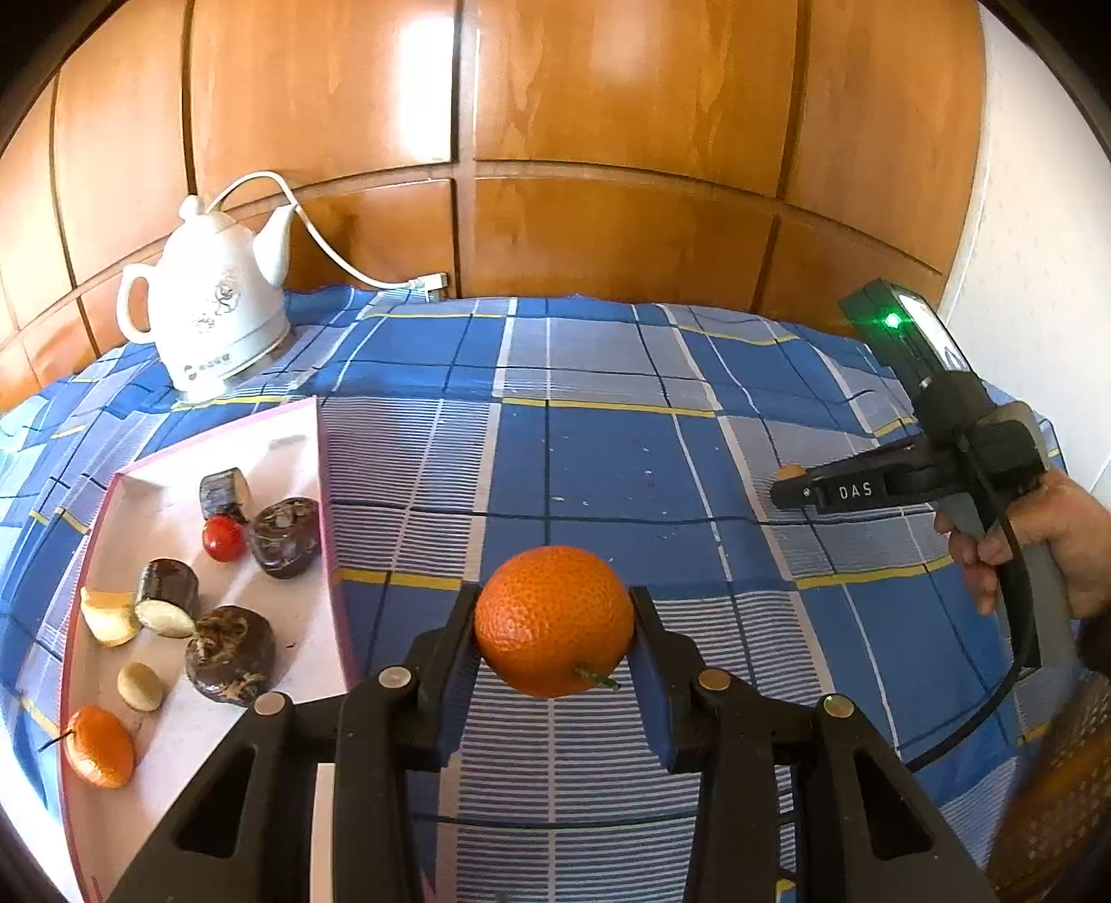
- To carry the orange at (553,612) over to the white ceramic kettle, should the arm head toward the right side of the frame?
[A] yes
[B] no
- B
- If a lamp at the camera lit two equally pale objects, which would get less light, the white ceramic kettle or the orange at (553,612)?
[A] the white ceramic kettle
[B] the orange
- A
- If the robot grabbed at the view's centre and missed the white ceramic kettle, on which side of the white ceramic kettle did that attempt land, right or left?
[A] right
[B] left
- A
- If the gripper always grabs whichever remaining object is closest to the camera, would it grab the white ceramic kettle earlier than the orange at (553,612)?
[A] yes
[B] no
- B
